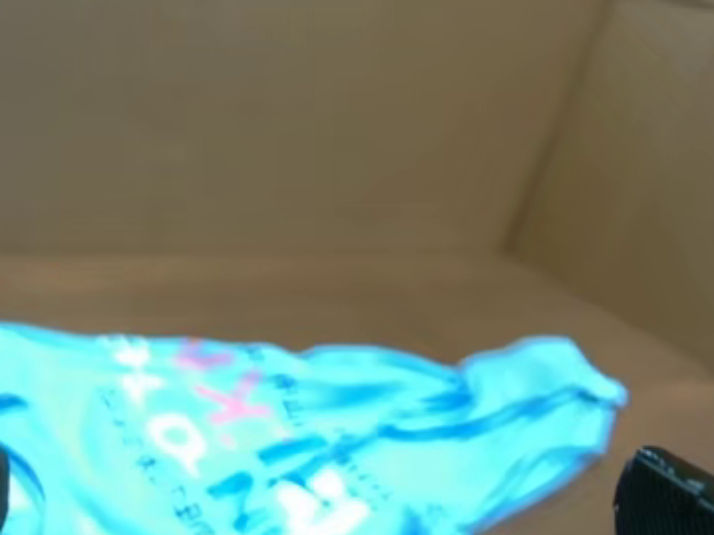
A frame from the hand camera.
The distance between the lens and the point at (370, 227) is 91.2 centimetres.
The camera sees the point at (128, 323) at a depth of 55.9 centimetres.
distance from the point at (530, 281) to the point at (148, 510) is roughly 78.4 centimetres
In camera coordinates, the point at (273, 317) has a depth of 65.4 centimetres.
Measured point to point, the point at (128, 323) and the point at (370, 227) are 42.9 centimetres apart.
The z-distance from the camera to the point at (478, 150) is 97.0 centimetres.
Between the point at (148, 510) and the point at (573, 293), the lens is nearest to the point at (148, 510).
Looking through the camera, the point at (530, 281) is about 104.3 centimetres away.
